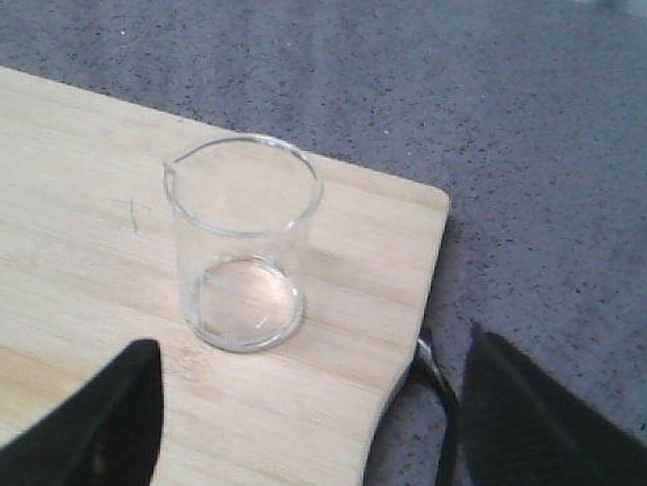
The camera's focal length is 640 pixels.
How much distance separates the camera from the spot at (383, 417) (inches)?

Looks like 9.2 inches.

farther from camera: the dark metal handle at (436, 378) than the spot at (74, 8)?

nope

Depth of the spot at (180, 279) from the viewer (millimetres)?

225 millimetres, roughly.

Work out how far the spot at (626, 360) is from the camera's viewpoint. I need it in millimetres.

264 millimetres.

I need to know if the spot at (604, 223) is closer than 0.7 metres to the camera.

yep

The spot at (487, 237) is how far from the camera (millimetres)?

Around 308 millimetres.

